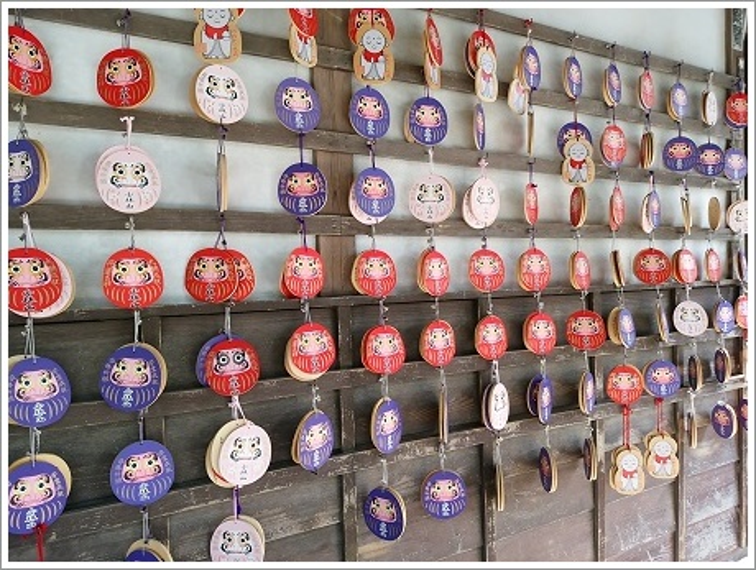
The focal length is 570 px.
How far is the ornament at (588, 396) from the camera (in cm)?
131.9
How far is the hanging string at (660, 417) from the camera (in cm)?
145.4
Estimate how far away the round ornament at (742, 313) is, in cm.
159.4
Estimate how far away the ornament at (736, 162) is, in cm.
162.6
